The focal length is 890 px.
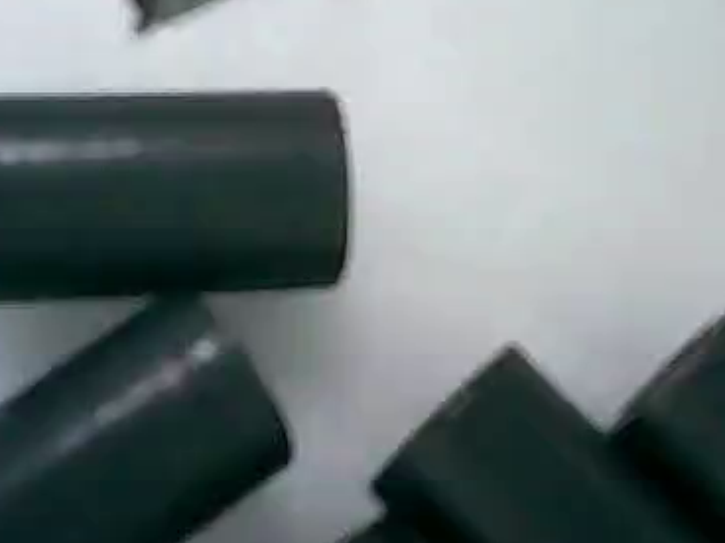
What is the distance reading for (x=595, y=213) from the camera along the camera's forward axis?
185 millimetres

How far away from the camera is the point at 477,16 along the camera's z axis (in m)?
0.179

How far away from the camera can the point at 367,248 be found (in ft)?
0.624

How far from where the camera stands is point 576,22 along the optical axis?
177mm

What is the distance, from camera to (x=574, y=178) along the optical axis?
18.4 centimetres

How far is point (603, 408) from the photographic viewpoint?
0.194 metres

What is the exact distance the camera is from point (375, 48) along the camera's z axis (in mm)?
181

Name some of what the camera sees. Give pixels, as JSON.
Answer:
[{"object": "black sleeves", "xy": [140, 195]}]
